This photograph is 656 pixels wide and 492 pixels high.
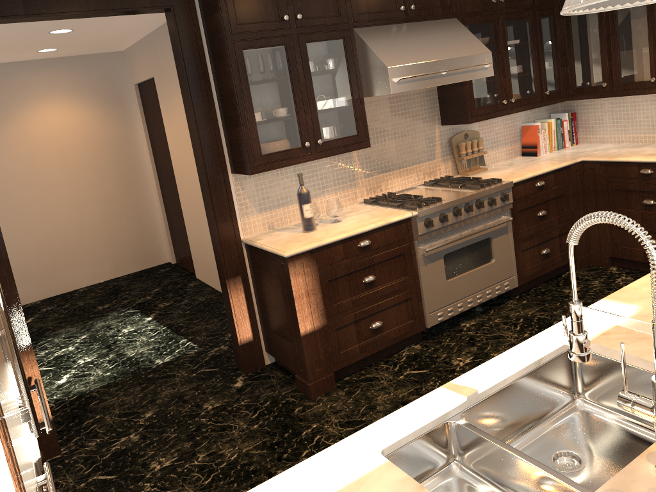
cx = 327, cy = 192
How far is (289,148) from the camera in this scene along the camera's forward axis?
11.5 ft

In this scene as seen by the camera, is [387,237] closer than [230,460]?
No

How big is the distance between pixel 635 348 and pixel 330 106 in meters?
2.44

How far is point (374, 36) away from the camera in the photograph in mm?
3703

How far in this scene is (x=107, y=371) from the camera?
13.7 feet

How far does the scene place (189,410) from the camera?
344cm

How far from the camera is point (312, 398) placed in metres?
3.34

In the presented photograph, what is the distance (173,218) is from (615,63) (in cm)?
478

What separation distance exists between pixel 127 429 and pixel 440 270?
2.18 metres

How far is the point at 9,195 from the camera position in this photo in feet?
20.0

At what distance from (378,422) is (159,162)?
5579 mm

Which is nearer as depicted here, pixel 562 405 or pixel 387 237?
pixel 562 405

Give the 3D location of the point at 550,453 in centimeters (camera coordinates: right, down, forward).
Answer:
(62, 72, 156)

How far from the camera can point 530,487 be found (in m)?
1.28

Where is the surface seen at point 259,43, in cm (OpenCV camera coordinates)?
(-41, -88, 336)

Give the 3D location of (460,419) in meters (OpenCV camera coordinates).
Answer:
(0.34, 0.59, 1.46)

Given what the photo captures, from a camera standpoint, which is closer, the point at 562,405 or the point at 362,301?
the point at 562,405

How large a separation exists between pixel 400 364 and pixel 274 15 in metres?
2.30

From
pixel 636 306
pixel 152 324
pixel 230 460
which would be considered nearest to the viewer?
pixel 636 306

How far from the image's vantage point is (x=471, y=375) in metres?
1.60

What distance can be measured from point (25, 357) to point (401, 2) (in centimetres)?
319

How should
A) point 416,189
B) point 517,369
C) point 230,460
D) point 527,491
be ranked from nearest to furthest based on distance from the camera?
point 527,491 → point 517,369 → point 230,460 → point 416,189

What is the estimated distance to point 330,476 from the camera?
128 centimetres
